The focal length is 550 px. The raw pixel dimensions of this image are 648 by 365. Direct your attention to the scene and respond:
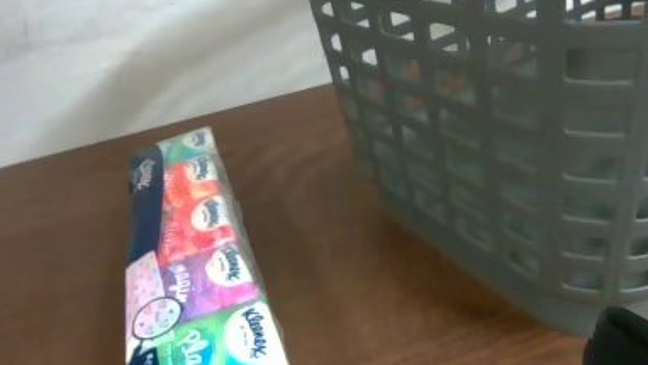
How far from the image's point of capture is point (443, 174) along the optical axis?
298mm

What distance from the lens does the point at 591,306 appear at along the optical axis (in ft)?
0.903

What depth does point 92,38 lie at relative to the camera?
0.550 m

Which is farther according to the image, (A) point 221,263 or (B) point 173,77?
(B) point 173,77

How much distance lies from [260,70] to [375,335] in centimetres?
37.4

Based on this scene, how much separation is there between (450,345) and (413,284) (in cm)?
5.2

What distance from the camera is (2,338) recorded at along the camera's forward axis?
36.8 centimetres

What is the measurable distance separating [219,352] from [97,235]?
245mm

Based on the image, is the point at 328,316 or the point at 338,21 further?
the point at 328,316

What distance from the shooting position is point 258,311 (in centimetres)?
27.4

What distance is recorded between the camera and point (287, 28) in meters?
0.594

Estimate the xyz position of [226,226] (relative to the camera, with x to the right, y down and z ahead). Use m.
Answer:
(-0.060, 0.027, 0.337)

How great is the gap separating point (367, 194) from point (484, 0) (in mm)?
246

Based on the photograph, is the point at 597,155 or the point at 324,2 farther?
the point at 324,2

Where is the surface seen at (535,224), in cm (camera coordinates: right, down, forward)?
(9.7, 1.9, 25.8)

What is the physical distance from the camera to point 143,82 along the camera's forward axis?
1.925ft

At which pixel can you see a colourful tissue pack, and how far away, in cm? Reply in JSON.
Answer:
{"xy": [195, 301], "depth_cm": 28.6}

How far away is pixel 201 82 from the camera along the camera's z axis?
1.976 ft
